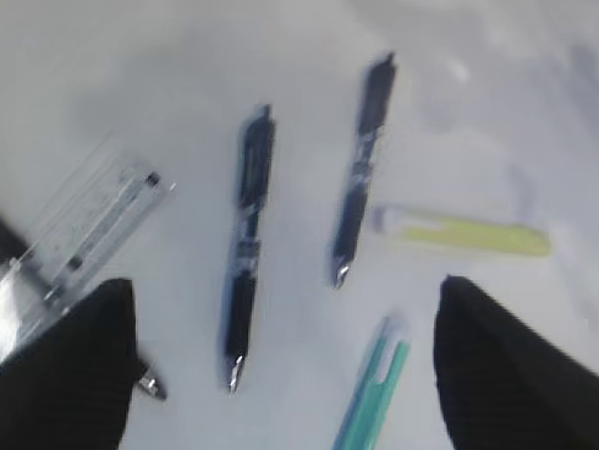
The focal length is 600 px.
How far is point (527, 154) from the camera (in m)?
0.407
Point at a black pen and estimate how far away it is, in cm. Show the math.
Location: (259, 133)
Edges: (229, 389), (261, 114)
Size in the image = sqrt((261 - 229)**2 + (389 - 114)**2) = 277 px
Physical size ~ 14.3 cm
Distance from the camera = focal length * physical size / size in the image = 600 * 14.3 / 277 = 31.0 cm
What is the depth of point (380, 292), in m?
0.342
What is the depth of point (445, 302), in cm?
11.2
